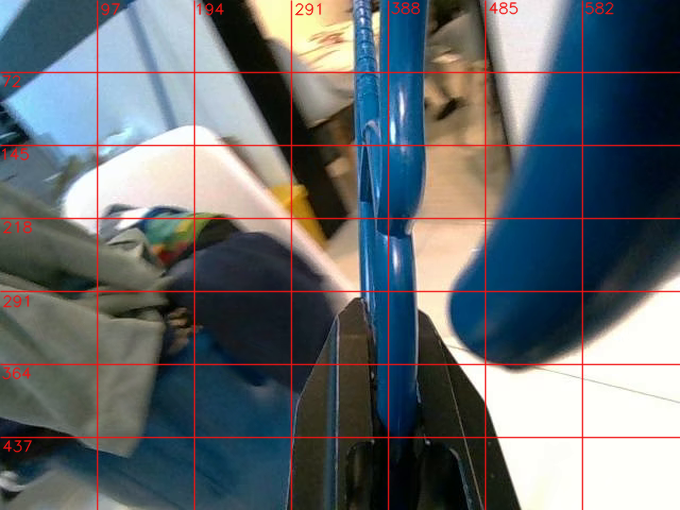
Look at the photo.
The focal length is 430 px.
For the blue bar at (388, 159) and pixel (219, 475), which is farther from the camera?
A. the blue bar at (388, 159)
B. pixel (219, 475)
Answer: B. pixel (219, 475)
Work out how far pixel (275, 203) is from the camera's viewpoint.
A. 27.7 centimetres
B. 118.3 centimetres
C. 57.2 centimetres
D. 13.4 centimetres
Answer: C. 57.2 centimetres
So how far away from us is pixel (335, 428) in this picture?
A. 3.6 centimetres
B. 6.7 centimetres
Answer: B. 6.7 centimetres
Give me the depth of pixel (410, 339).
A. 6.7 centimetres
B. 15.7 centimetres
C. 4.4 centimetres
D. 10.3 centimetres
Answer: A. 6.7 centimetres
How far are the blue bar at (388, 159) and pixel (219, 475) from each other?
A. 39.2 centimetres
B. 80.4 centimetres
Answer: A. 39.2 centimetres
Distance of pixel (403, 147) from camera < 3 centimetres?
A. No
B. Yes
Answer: A. No
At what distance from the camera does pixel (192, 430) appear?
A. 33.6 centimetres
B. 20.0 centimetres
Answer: A. 33.6 centimetres
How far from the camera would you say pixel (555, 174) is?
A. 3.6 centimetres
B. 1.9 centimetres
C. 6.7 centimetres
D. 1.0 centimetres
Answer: C. 6.7 centimetres
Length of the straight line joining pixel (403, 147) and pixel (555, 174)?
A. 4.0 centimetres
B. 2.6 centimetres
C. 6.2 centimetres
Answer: B. 2.6 centimetres
